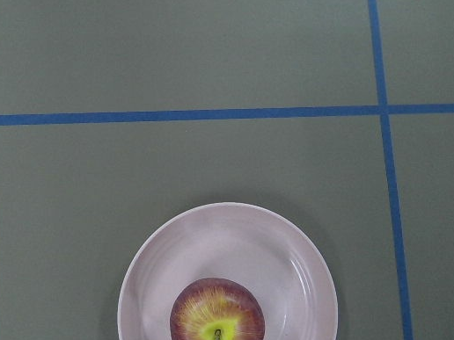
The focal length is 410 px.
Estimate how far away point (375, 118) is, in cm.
43.0
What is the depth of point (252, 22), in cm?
42.6
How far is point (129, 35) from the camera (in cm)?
41.1
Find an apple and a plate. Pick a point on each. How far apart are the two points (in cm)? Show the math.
Apple: pixel (217, 326), depth ≈ 32.1 cm
Plate: pixel (243, 243), depth ≈ 39.7 cm
Difference across the image ≈ 6.4 cm
Depth difference = 39.7 - 32.1 = 7.6 cm
Straight-line distance = sqrt(difference across the image^2 + depth difference^2) = sqrt(6.4^2 + 7.6^2) = 9.9 cm
